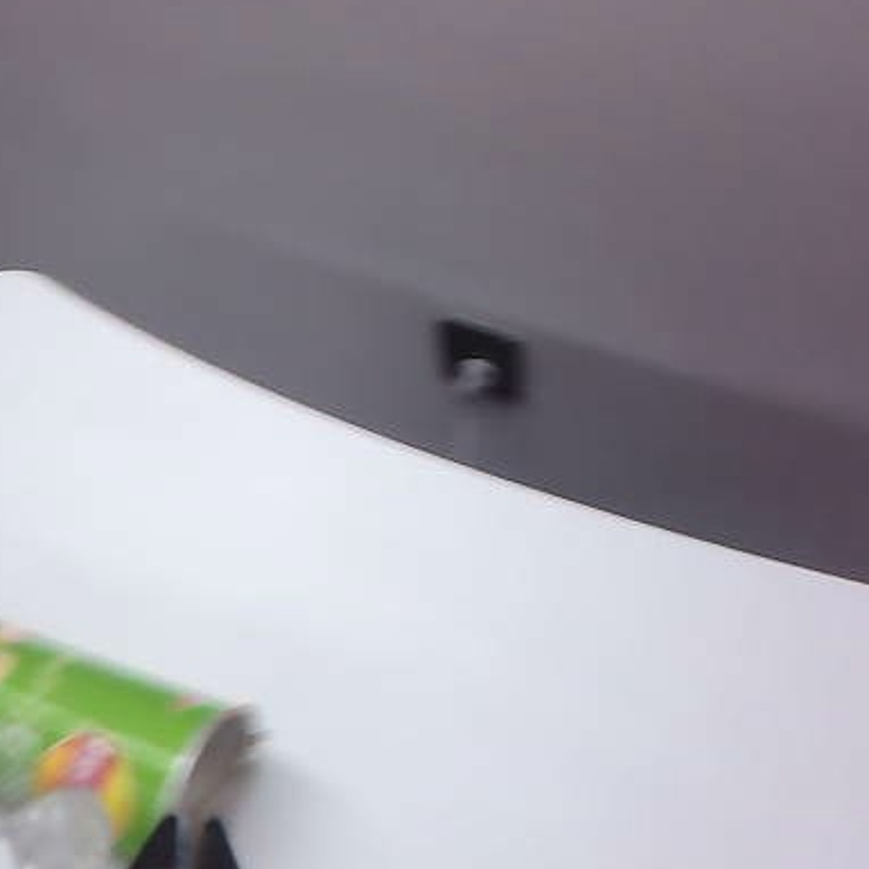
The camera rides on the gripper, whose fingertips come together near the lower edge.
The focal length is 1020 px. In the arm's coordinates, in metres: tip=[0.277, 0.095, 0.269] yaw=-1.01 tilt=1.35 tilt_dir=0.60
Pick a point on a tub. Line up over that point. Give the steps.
Tub: pixel (5, 698)
Spot straight below the gripper: below the image
Gap right in the image ≈ -0.153 m
Gap up in the image ≈ 0.183 m
Image right, in the arm's axes = (cos(yaw), sin(yaw)) = (cos(-1.01), sin(-1.01)) = (0.532, -0.847)
Image up, in the arm's axes = (-sin(yaw), cos(yaw)) = (0.847, 0.532)
Move = gap right · image right + gap up · image up = -0.153 · (0.532, -0.847) + 0.183 · (0.847, 0.532) = (0.074, 0.227) m
Goal = tip + move = (0.277, 0.095) + (0.074, 0.227) = (0.351, 0.322) m
Distance to move = √(0.074² + 0.227²) = 0.239 m
Lined up before moving (within 0.02 m)? 0.239 ≥ 0.02, so no
